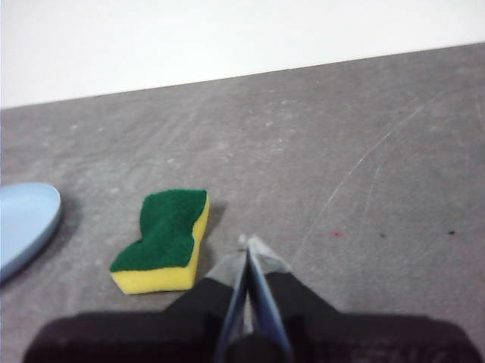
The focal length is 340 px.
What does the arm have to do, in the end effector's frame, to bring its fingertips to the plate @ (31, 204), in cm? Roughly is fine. 27 to the left / 11 down / 27 forward
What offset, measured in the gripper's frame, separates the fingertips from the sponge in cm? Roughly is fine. 7 to the left / 8 down / 11 forward
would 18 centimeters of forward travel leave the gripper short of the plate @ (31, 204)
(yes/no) Yes.
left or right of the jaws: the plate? left
